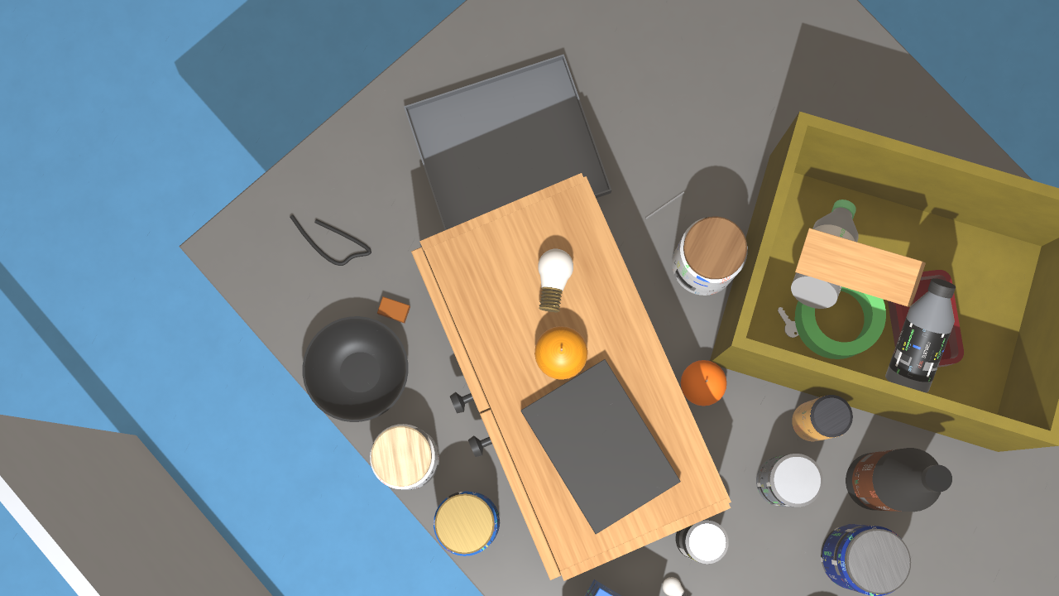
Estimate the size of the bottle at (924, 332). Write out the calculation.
Physical span ≈ 13.5 cm
Edge pixels: (906, 385), (944, 280)
Apparent span = √((944 - 906)² + (385 - 280)²) = 112 px
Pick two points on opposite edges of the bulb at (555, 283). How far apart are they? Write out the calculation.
Physical span ≈ 7.4 cm
Edge pixels: (555, 249), (555, 311)
Apparent span = 311 - 249 = 62 px
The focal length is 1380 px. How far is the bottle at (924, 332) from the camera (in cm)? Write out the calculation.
Distance from the camera = focal length · physical span / apparent span = 1380 · 13.5 / 112 = 166.3 cm
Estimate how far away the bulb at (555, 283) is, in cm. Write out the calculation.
Distance from the camera = focal length · physical span / apparent span = 1380 · 7.4 / 62 = 164.7 cm
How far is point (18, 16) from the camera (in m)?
2.721
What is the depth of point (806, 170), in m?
1.871
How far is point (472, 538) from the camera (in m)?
1.693
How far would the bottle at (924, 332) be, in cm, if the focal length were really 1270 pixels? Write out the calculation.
Distance from the camera = focal length · physical span / apparent span = 1270 · 13.5 / 112 = 153.1 cm
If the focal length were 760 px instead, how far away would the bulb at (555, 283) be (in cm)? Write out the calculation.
Distance from the camera = focal length · physical span / apparent span = 760 · 7.4 / 62 = 90.7 cm
